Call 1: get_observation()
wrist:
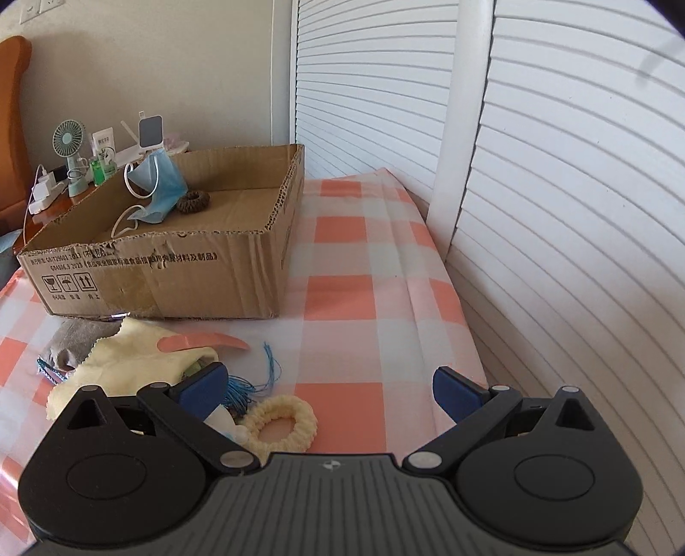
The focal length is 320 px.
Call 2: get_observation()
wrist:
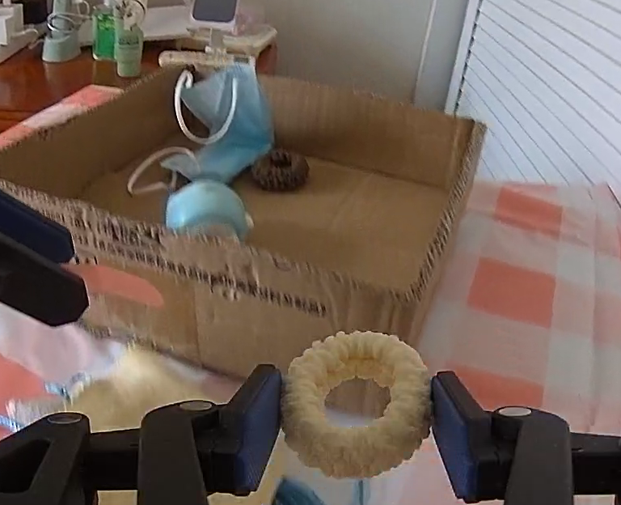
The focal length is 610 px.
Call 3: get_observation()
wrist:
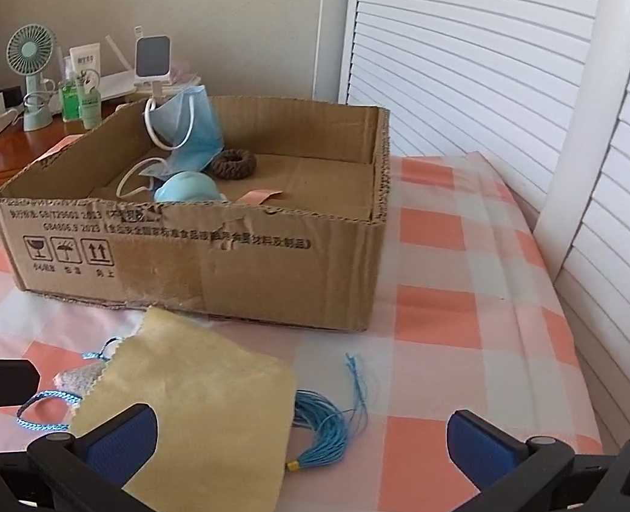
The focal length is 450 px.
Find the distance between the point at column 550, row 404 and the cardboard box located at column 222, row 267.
201 mm

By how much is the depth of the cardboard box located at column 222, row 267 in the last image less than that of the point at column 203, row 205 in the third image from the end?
112 mm

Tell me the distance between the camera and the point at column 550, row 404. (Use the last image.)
223 mm

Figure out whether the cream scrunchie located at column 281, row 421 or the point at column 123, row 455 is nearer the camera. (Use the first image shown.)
the point at column 123, row 455

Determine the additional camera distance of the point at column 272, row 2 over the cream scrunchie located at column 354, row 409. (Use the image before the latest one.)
729 mm

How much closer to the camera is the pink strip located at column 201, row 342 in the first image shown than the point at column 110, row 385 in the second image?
50 mm

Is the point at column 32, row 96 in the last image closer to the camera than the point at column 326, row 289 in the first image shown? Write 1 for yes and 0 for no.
0

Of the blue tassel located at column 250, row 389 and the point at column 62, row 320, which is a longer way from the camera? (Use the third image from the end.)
the point at column 62, row 320

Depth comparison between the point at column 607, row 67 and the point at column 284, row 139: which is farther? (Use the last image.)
the point at column 284, row 139

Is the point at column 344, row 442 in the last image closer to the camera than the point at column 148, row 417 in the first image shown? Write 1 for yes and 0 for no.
0

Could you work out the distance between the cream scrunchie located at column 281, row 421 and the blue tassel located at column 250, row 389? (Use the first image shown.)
26 mm

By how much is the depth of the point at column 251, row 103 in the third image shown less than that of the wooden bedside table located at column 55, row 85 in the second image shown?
319 mm

